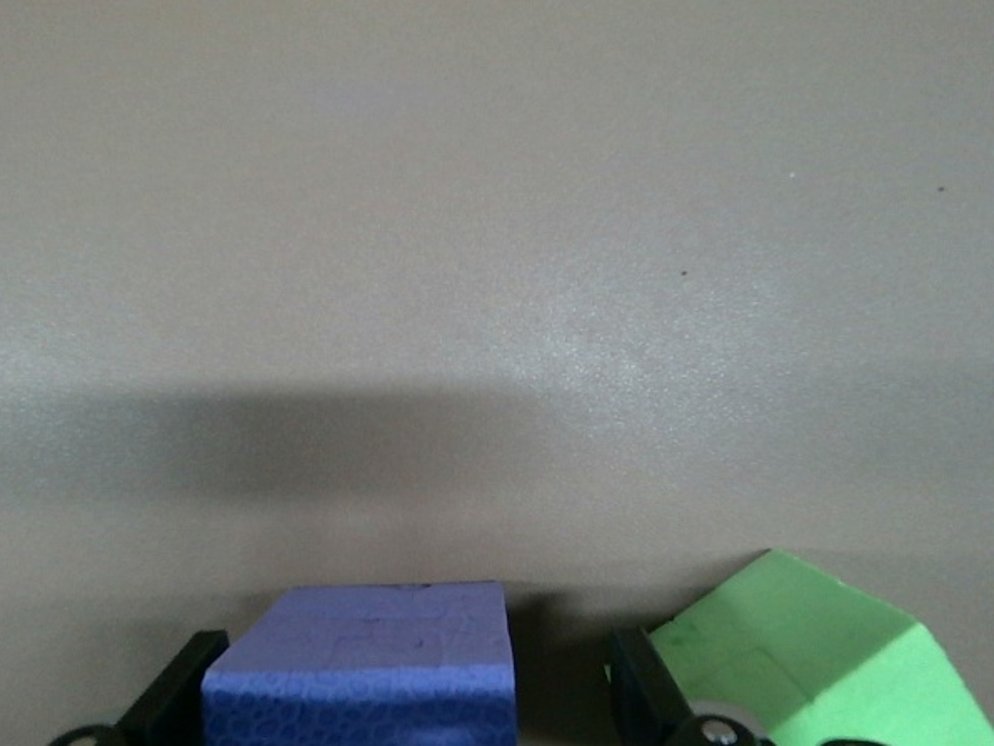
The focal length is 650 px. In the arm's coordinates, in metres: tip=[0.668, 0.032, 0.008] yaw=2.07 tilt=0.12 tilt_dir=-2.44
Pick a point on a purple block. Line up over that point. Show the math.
Purple block: pixel (357, 693)
Going straight down, the gripper lands at: (421, 638)
Offset right in the picture ≈ -0.007 m
Offset up in the picture ≈ 0.007 m (measured in the arm's xy plane; from this camera angle, the point appears below the landing spot)
Picture right, in the arm's axes = (cos(yaw), sin(yaw)) = (cos(2.07), sin(2.07)) = (-0.479, 0.878)
Picture up, in the arm's axes = (-sin(yaw), cos(yaw)) = (-0.878, -0.479)
Move = offset right × picture right + offset up × picture up = -0.007 × (-0.479, 0.878) + 0.007 × (-0.878, -0.479) = (-0.003, -0.009) m
Goal = tip + move = (0.668, 0.032) + (-0.003, -0.009) = (0.665, 0.023) m
Distance to move = √((-0.003)² + (-0.009)²) = 0.009 m
Lined up already (within 0.02 m)? 0.009 < 0.02, so yes
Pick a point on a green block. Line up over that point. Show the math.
Green block: pixel (784, 643)
Going straight down, the gripper lands at: (421, 638)
Offset right in the picture ≈ 0.079 m
Offset up in the picture ≈ 0.008 m
Picture right, in the arm's axes = (cos(yaw), sin(yaw)) = (cos(2.07), sin(2.07)) = (-0.479, 0.878)
Picture up, in the arm's axes = (-sin(yaw), cos(yaw)) = (-0.878, -0.479)
Move = offset right × picture right + offset up × picture up = 0.079 × (-0.479, 0.878) + 0.008 × (-0.878, -0.479) = (-0.045, 0.066) m
Goal = tip + move = (0.668, 0.032) + (-0.045, 0.066) = (0.623, 0.098) m
Distance to move = √((-0.045)² + 0.066²) = 0.080 m
Lined up already (within 0.02 m)? 0.080 ≥ 0.02, so no
